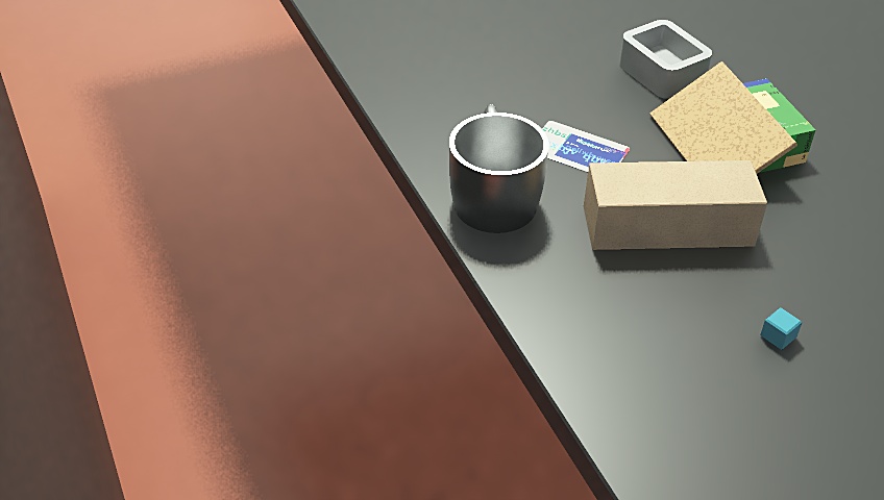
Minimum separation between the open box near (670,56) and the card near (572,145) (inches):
3.6 inches
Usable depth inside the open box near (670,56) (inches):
1.0 inches
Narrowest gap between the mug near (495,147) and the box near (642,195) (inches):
1.5 inches
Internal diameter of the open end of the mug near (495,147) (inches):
3.0 inches
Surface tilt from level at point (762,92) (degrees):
0°
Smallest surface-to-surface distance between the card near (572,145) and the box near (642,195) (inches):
1.5 inches
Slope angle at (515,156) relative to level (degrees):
86°
